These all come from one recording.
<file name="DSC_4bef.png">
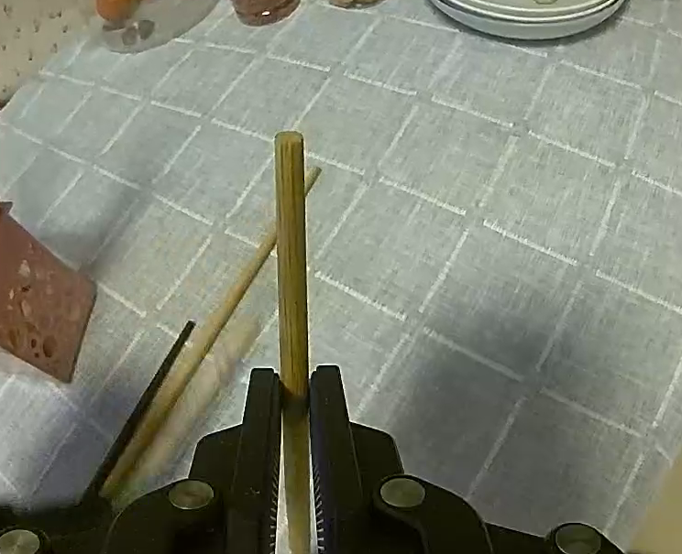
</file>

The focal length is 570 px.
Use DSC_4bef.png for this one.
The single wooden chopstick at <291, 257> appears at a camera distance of 120 mm.
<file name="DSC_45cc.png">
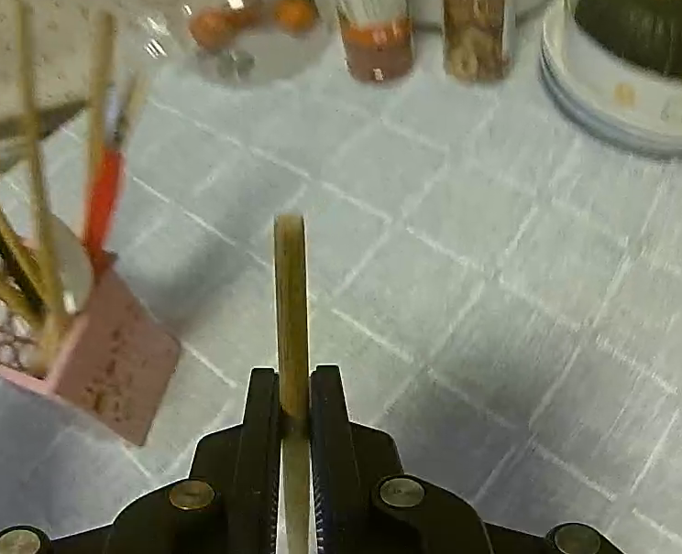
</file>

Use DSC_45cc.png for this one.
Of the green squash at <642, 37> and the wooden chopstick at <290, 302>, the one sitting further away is the green squash.
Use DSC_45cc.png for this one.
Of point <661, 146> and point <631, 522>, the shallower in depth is point <631, 522>.
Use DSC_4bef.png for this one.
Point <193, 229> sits 357 mm from the camera.
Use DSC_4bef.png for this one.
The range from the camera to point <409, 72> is 379 mm.
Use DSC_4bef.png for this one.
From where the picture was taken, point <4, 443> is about 311 mm away.
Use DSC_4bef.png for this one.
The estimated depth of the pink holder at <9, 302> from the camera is 271 mm.
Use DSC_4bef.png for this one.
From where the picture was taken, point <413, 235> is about 322 mm away.
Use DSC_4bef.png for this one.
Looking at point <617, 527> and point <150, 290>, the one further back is point <150, 290>.
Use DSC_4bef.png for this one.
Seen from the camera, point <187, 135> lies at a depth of 396 mm.
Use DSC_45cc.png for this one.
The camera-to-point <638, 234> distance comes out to 334 mm.
